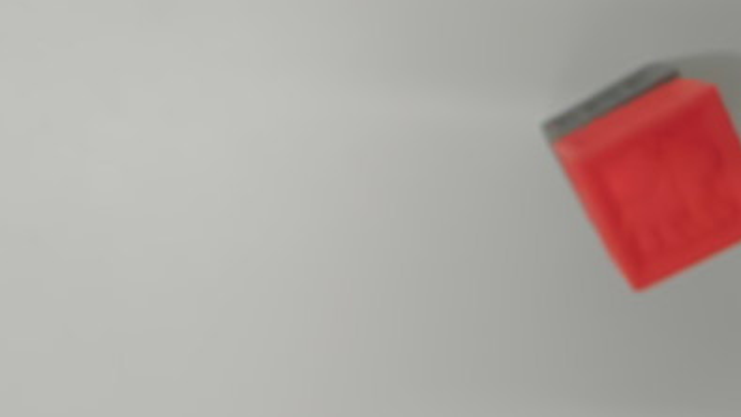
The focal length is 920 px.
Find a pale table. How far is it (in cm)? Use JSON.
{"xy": [190, 203], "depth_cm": 44.2}
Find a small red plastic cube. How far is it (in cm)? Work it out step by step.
Position in the image: (665, 185)
Edge pixels: (583, 209), (737, 132)
Size in the image = √((737 - 583)² + (209 - 132)²) = 172 px
Real size ≈ 6.0 cm
Distance = focal length × real size / size in the image = 920 × 6.0 / 172 = 32.1 cm
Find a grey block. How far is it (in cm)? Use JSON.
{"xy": [616, 102], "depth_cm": 37.7}
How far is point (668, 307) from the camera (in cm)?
44.7
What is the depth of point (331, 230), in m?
0.444
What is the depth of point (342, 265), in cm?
44.8
